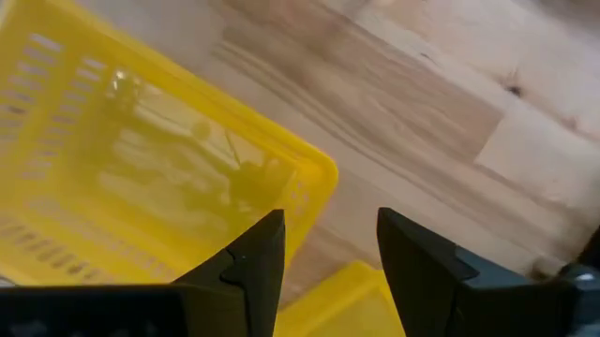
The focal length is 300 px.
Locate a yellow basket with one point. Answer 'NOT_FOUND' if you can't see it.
column 142, row 178
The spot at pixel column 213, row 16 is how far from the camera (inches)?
Approximately 7.1 in.
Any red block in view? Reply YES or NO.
NO
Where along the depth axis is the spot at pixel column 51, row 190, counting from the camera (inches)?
7.3 in.
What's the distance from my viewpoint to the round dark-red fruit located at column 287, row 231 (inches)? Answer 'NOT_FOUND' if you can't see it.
NOT_FOUND
